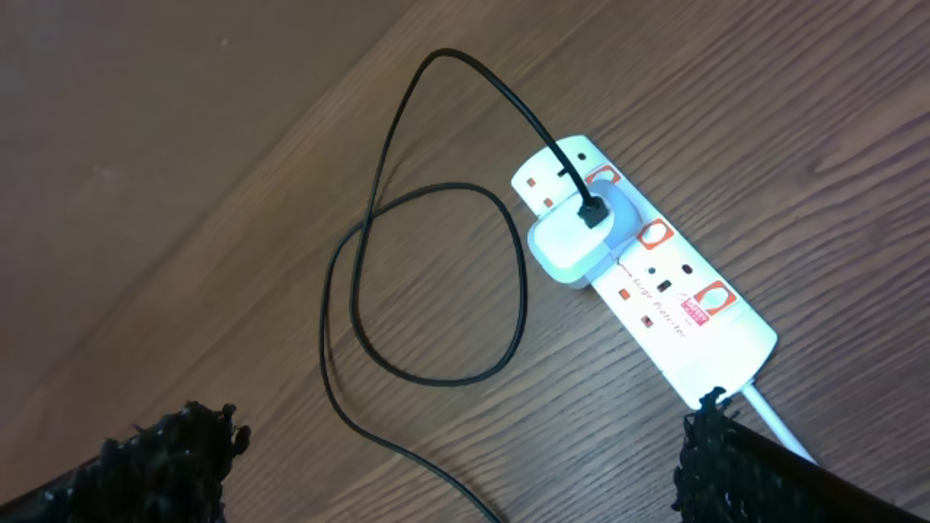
<question>What distance along the pointing axis separates the jaws from the plug at pixel (x=576, y=241)?</question>
<answer>The plug at pixel (x=576, y=241) lies ahead of the gripper tips, along the gripper axis, by 204 mm.</answer>
<question>How far do I shift left or right to line up with the plug at pixel (x=576, y=241)?</question>
<answer>The arm's lateral step to align the jaws with the plug at pixel (x=576, y=241) is 71 mm to the right.</answer>
